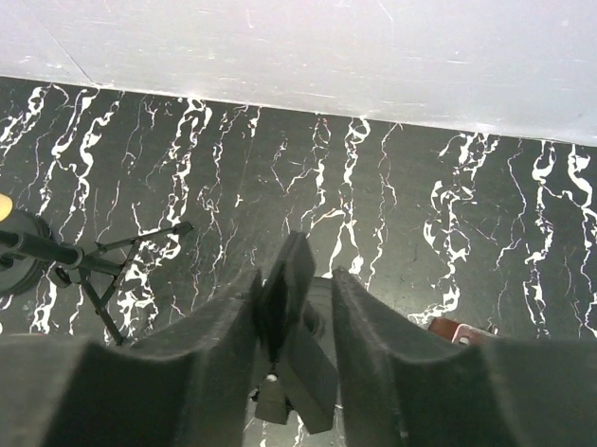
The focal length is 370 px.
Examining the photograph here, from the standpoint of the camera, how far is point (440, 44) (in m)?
0.339

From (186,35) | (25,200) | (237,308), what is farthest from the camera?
(25,200)

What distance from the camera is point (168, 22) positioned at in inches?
14.77

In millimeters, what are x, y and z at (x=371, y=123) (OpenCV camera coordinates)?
(92, -125, 464)

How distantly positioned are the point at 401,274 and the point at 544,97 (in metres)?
0.234

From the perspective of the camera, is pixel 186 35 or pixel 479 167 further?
pixel 479 167

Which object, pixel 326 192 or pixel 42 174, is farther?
pixel 42 174

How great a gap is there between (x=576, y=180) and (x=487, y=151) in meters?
0.102

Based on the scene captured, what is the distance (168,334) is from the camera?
0.080 m

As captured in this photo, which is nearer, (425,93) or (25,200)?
(425,93)

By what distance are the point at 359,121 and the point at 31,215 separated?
0.429 metres

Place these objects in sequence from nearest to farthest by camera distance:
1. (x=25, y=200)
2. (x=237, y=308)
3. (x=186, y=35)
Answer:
1. (x=237, y=308)
2. (x=186, y=35)
3. (x=25, y=200)

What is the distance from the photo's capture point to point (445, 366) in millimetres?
42

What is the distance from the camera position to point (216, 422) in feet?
0.246

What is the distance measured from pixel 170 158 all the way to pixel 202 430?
0.451m

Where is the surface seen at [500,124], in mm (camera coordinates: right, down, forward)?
(239, -117, 436)

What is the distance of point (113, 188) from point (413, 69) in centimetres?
38.2

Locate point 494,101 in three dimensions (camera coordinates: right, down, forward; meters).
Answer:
(0.212, -0.132, 0.400)

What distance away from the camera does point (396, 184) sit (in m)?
0.439

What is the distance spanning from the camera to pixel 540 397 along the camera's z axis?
0.031 metres

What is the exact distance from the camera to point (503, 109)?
0.409 meters

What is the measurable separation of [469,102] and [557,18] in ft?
0.396

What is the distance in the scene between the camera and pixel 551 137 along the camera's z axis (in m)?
0.440
